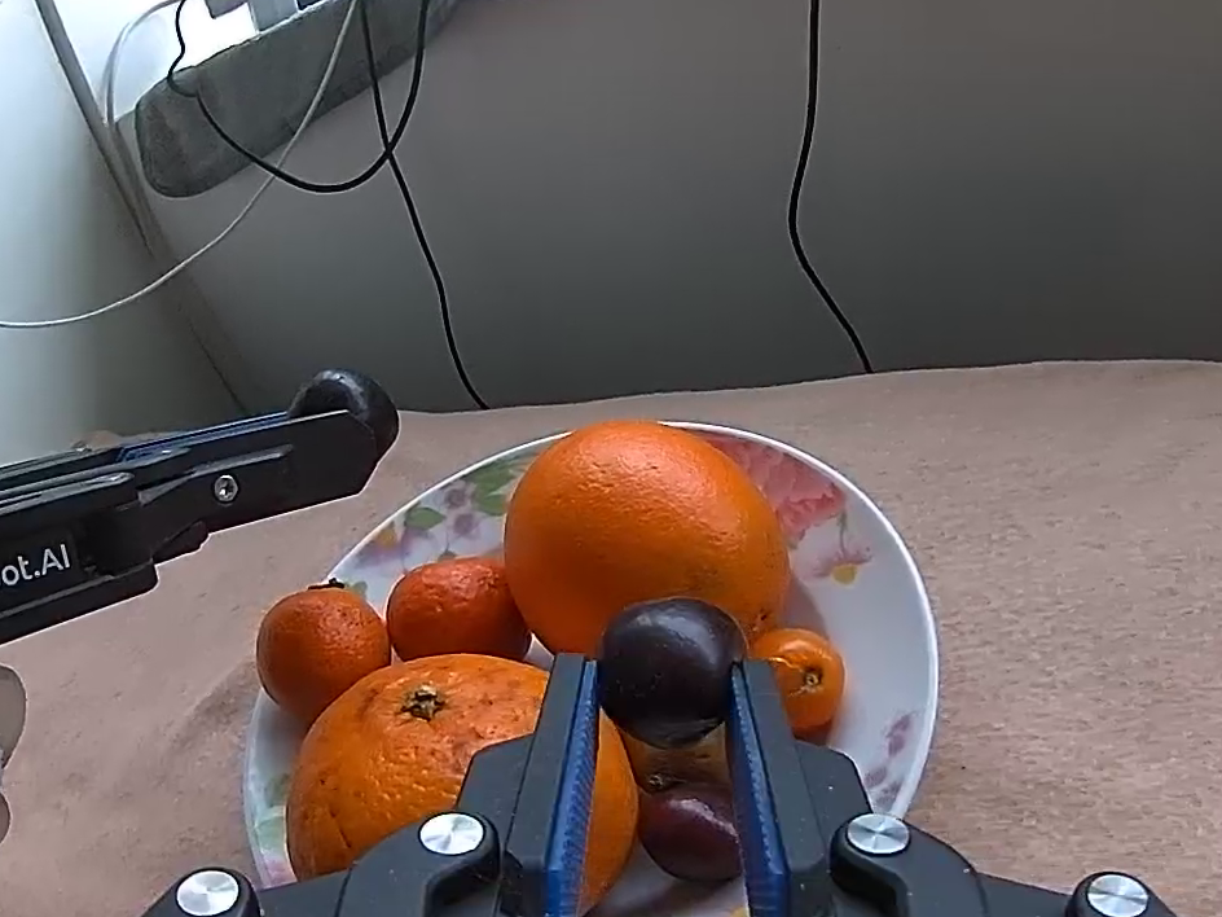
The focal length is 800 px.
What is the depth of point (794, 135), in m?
0.364
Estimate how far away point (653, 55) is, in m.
0.353
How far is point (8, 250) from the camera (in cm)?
40.3
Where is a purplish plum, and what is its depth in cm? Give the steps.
Pixel: (668, 670)
Opposite edges: (647, 743), (686, 598)
Size in pixels = √((686 − 647)² + (743 − 598)²) = 150 px
Real size ≈ 2.3 cm
Depth = focal length × real size / size in pixels = 800 × 2.3 / 150 = 12.3 cm
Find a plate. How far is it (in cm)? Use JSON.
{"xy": [888, 596], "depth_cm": 18.0}
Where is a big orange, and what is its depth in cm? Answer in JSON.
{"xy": [644, 534], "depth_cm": 17.1}
